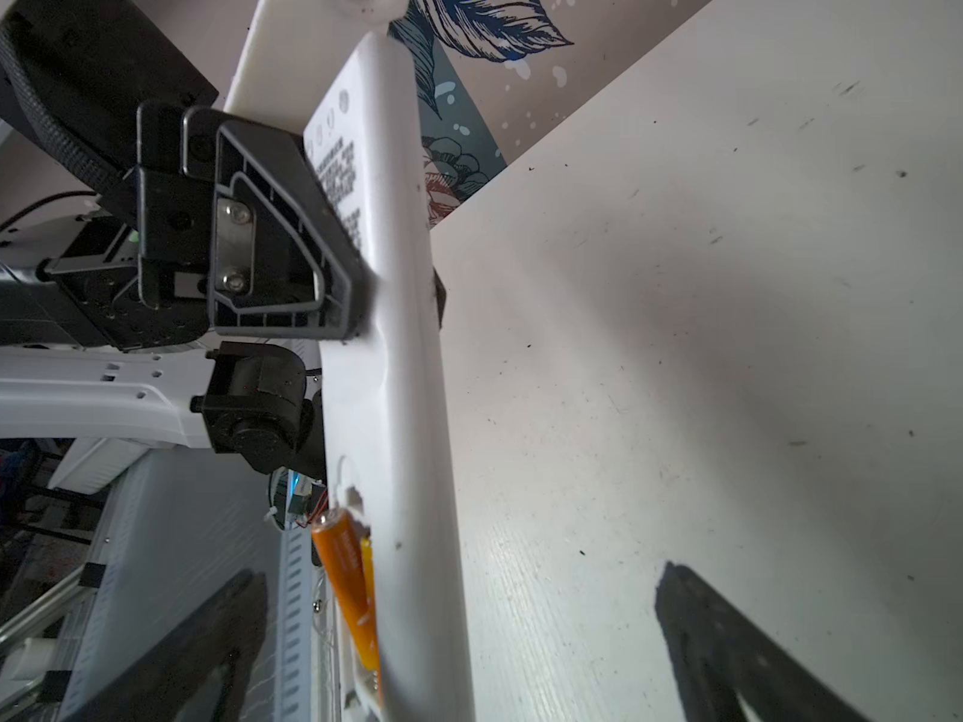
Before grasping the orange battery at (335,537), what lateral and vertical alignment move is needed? 32 mm to the left, then 0 mm up
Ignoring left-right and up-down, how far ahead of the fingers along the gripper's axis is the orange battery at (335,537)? 13 mm
